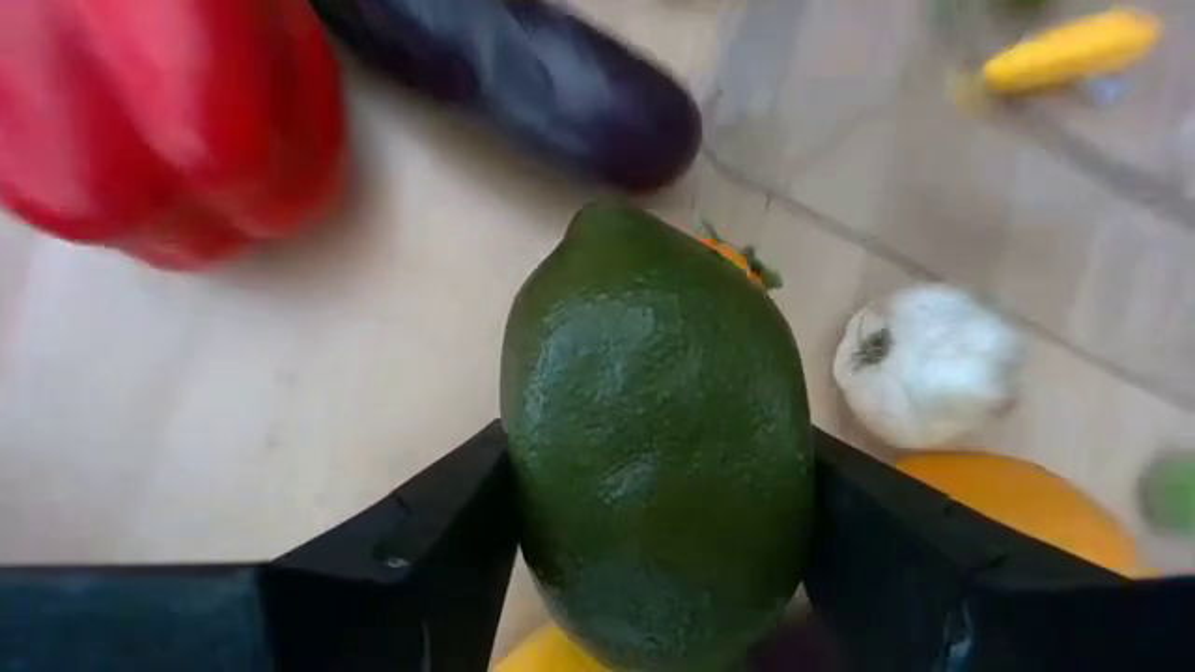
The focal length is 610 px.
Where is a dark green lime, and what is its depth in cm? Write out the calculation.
Pixel: (652, 439)
Edges: (508, 435), (813, 435)
Size in pixels = 813 - 508 = 305 px
Actual size ≈ 4.3 cm
Depth = focal length × actual size / size in pixels = 610 × 4.3 / 305 = 8.6 cm
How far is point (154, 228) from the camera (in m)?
0.123
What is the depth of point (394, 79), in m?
0.169
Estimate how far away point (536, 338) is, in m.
0.087
